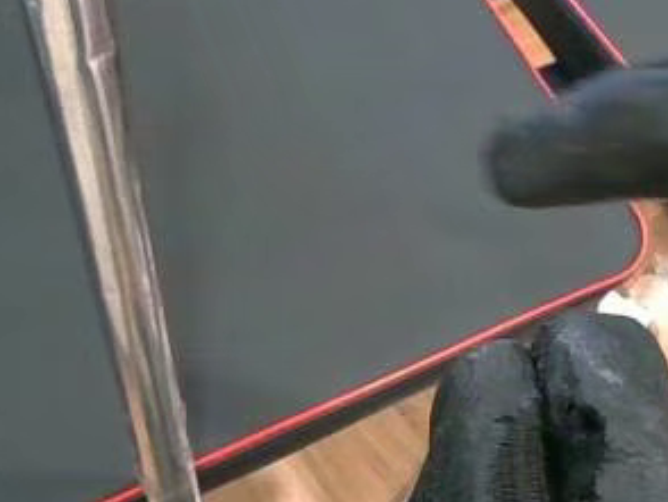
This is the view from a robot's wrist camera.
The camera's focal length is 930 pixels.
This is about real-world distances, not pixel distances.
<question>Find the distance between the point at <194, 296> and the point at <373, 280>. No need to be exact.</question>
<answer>Roughly 7 centimeters.</answer>
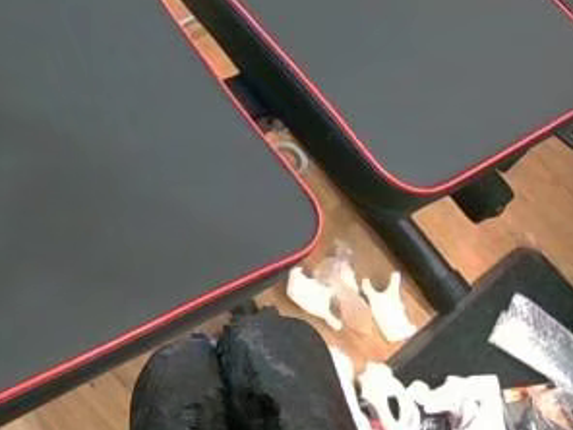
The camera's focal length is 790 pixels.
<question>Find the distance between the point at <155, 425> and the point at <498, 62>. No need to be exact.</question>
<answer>Roughly 57 centimeters.</answer>
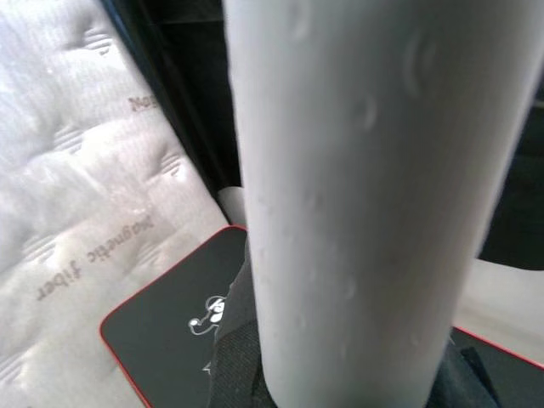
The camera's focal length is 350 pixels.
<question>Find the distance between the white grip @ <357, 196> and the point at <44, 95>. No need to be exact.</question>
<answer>Roughly 63 centimeters.</answer>
